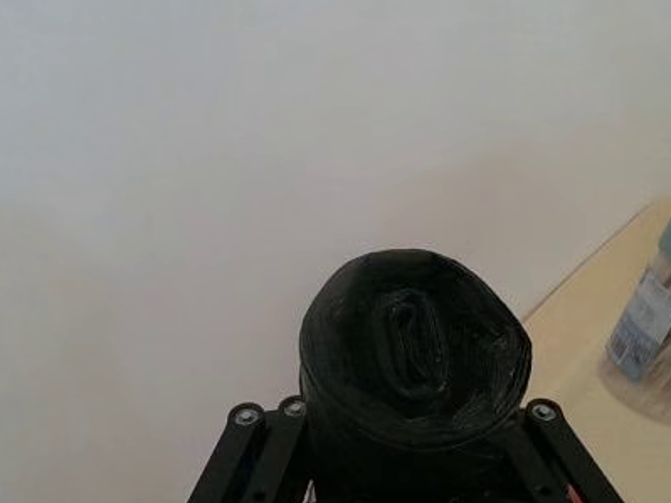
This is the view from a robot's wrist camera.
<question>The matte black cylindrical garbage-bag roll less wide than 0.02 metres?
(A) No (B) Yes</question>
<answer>A</answer>
